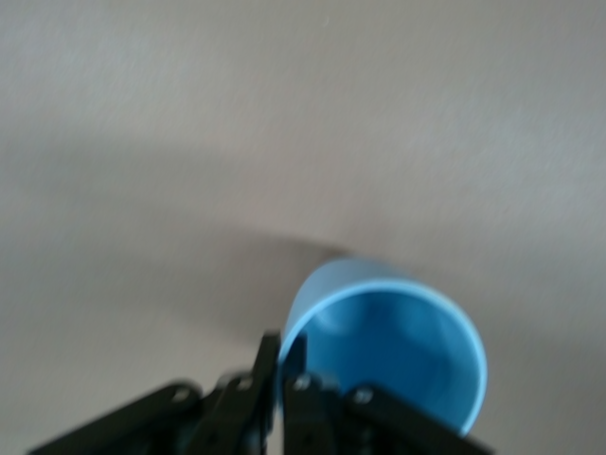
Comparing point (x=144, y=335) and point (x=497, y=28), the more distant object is point (x=144, y=335).
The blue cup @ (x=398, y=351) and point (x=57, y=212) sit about 22 centimeters from each other.
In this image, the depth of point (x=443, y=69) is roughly 20 centimeters.
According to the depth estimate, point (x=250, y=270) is 23 centimeters from the camera.
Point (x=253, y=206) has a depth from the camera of 22 centimeters.
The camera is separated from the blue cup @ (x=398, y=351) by 19 centimeters.
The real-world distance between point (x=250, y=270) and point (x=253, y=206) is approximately 4 centimeters.
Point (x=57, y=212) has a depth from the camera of 23 centimeters.
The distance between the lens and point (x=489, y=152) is 21 centimeters.
